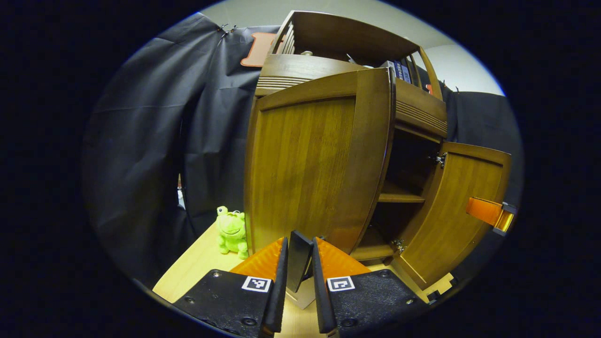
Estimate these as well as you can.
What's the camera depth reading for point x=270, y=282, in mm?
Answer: 58 mm
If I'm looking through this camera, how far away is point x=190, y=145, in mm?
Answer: 539 mm
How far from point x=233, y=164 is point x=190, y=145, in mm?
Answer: 243 mm
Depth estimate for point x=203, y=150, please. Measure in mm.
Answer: 582 mm
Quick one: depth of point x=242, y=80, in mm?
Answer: 595 mm
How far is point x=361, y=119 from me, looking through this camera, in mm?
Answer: 110 mm
